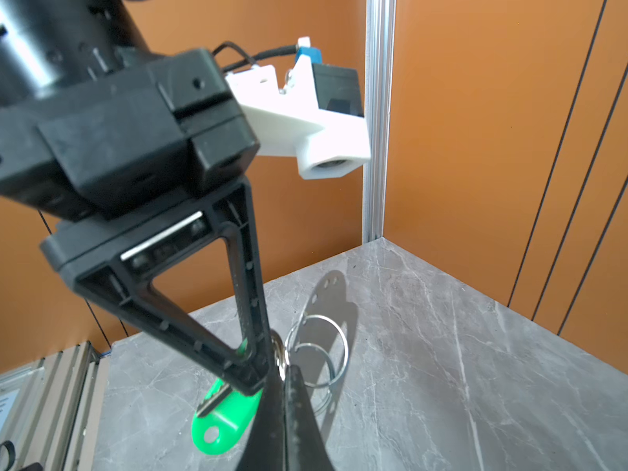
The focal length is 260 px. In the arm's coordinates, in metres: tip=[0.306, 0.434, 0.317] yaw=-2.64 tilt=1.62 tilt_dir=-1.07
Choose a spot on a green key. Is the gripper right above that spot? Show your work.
Green key: at (221, 424)
Going straight down, the gripper lands: below the image
Error right in the image ≈ -0.027 m
Error up in the image ≈ 0.002 m
Image right, in the arm's axes = (cos(yaw), sin(yaw)) = (cos(-2.64), sin(-2.64)) = (-0.877, -0.481)
Image up, in the arm's axes = (-sin(yaw), cos(yaw)) = (0.481, -0.877)
Move = error right × image right + error up × image up = -0.027 × (-0.877, -0.481) + 0.002 × (0.481, -0.877) = (0.025, 0.011) m
Target = tip + move = (0.306, 0.434) + (0.025, 0.011) = (0.331, 0.445) m
Length of the move = √(0.025² + 0.011²) = 0.027 m
Lined up (within 0.02 m)? 0.027 ≥ 0.02, so no
